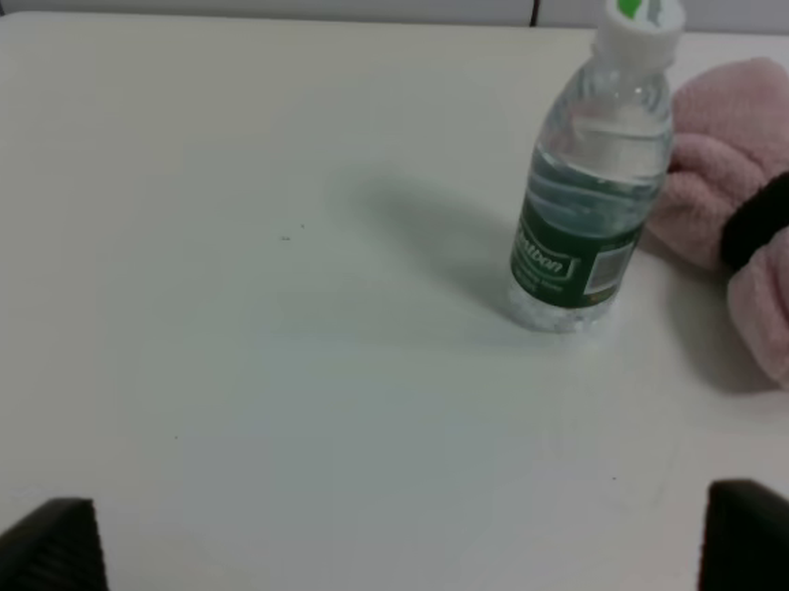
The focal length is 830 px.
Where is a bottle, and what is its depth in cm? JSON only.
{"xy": [590, 193], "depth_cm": 39.0}
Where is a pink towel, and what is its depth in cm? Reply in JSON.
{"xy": [740, 206], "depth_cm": 45.0}
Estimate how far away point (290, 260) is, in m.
0.494
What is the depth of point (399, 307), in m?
0.474
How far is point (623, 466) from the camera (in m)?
0.417
